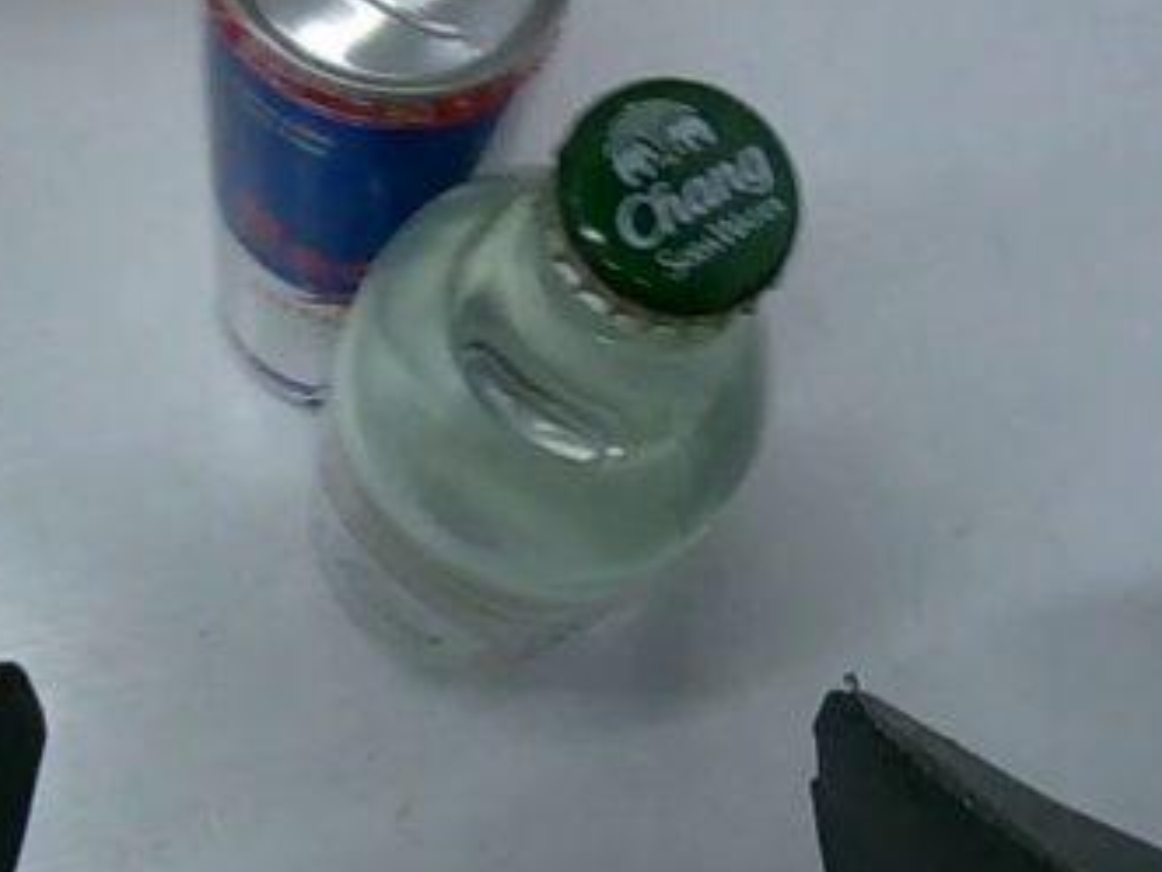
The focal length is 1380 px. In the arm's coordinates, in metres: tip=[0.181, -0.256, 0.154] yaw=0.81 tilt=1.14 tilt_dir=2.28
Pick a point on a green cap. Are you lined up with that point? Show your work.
Green cap: at (677, 190)
Going straight down, the gripper lands at: (307, 801)
Gap right in the image ≈ 0.023 m
Gap up in the image ≈ 0.053 m
Image right, in the arm's axes = (cos(yaw), sin(yaw)) = (cos(0.81), sin(0.81)) = (0.689, 0.724)
Image up, in the arm's axes = (-sin(yaw), cos(yaw)) = (-0.724, 0.689)
Move = gap right × image right + gap up × image up = 0.023 × (0.689, 0.724) + 0.053 × (-0.724, 0.689) = (-0.023, 0.053) m
New position = tip + move = (0.181, -0.256) + (-0.023, 0.053) = (0.158, -0.203) m
Distance to move = √((-0.023)² + 0.053²) = 0.058 m
Lined up (within 0.02 m)? 0.058 ≥ 0.02, so no
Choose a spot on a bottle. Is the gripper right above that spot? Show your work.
Bottle: at (544, 411)
Going straight down, the gripper lands at: (307, 801)
Gap right in the image ≈ 0.017 m
Gap up in the image ≈ 0.041 m
Image right, in the arm's axes = (cos(yaw), sin(yaw)) = (cos(0.81), sin(0.81)) = (0.689, 0.724)
Image up, in the arm's axes = (-sin(yaw), cos(yaw)) = (-0.724, 0.689)
Move = gap right × image right + gap up × image up = 0.017 × (0.689, 0.724) + 0.041 × (-0.724, 0.689) = (-0.018, 0.041) m
New position = tip + move = (0.181, -0.256) + (-0.018, 0.041) = (0.163, -0.215) m
Distance to move = √((-0.018)² + 0.041²) = 0.045 m
Lined up (within 0.02 m)? 0.045 ≥ 0.02, so no
